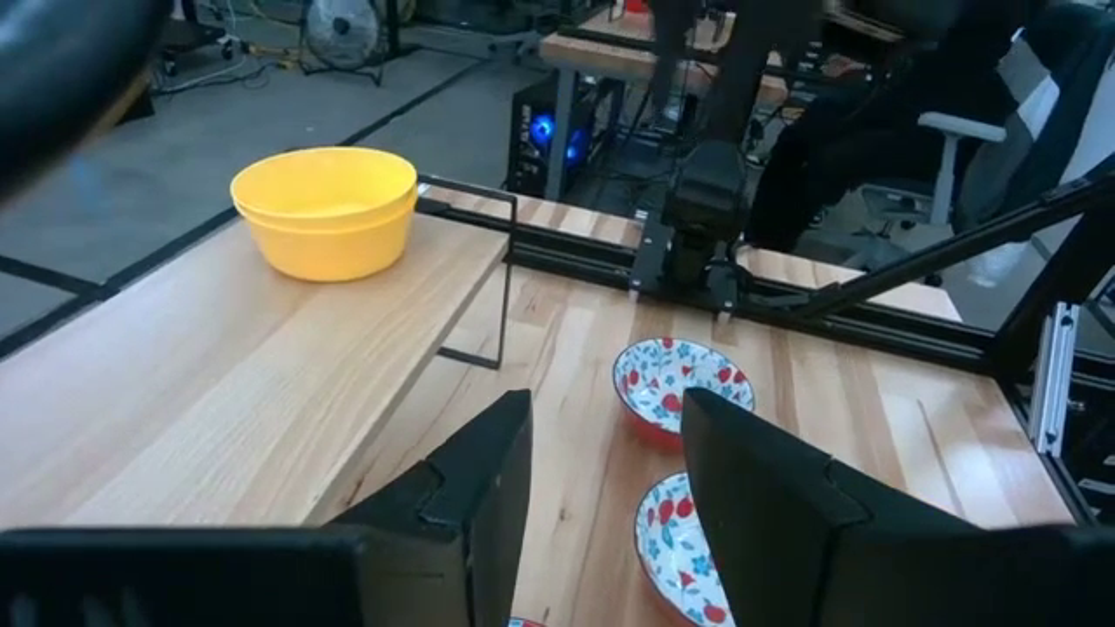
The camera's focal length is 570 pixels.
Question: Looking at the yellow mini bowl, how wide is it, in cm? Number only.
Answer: 10.1

